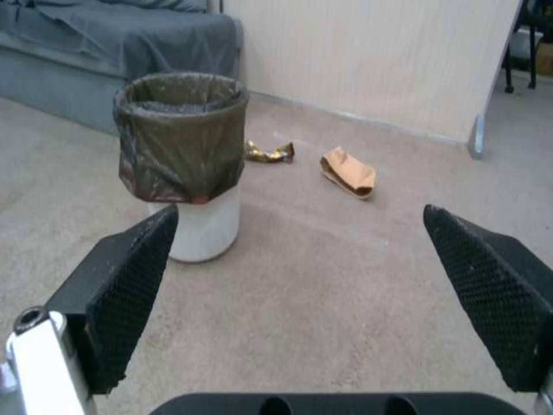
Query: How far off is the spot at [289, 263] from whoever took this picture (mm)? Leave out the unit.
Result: 592
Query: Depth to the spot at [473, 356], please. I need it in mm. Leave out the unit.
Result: 457
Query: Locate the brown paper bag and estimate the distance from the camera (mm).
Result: [348, 172], 904 mm
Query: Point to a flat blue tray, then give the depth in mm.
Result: not in frame
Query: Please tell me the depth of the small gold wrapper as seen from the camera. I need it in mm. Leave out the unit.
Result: 1020
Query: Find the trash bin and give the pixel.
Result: [184, 162]
